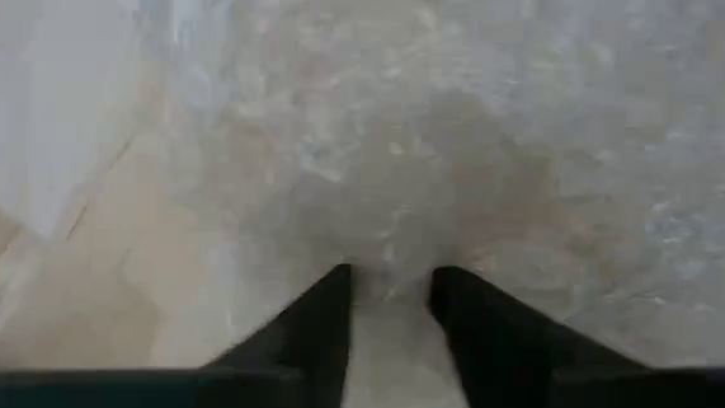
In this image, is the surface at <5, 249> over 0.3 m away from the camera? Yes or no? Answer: No
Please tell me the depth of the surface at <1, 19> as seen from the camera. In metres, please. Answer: 0.113 m
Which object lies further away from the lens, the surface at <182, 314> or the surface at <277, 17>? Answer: The surface at <182, 314>
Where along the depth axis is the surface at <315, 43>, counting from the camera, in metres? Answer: 0.102 m
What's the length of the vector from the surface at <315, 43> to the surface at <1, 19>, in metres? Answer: 0.089 m
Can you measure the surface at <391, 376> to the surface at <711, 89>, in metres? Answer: 0.107 m
